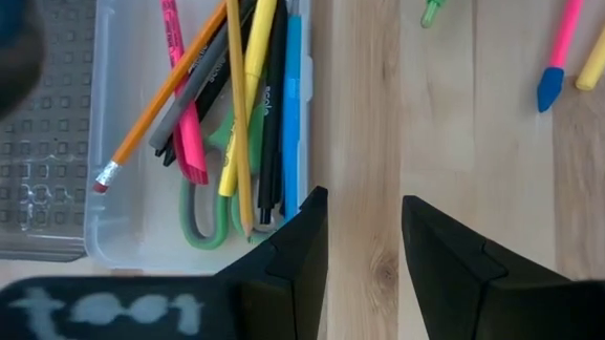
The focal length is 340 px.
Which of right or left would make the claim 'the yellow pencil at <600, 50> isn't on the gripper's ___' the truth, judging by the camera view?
Left
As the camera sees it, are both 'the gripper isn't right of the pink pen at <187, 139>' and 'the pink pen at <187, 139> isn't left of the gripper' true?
No
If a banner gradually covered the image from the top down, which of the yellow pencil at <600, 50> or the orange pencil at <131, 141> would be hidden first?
The yellow pencil
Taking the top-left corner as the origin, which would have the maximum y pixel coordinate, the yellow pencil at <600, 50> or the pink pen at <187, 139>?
The pink pen
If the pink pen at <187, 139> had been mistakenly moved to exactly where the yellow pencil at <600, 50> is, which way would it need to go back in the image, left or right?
Left
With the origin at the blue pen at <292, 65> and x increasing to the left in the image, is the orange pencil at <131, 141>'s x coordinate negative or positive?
Positive
